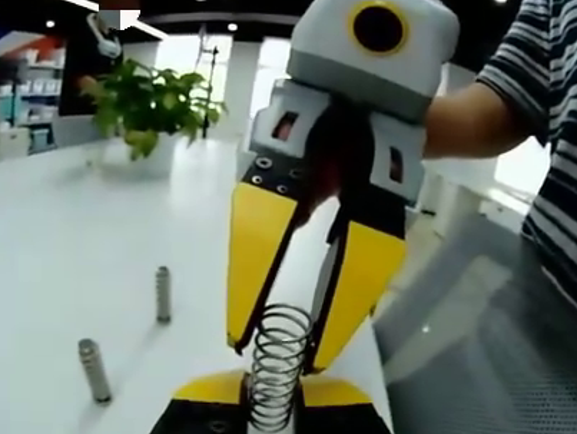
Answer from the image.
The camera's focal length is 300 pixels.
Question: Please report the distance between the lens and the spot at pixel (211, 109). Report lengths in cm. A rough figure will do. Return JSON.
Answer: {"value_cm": 82}

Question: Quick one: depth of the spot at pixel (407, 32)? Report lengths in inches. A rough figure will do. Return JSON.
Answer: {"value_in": 5}

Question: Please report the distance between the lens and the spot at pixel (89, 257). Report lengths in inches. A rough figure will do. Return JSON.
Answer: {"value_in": 13}

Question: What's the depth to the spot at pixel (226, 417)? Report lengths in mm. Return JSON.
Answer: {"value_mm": 72}

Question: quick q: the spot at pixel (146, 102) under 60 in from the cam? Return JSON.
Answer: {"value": true}

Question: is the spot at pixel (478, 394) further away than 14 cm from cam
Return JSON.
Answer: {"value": true}

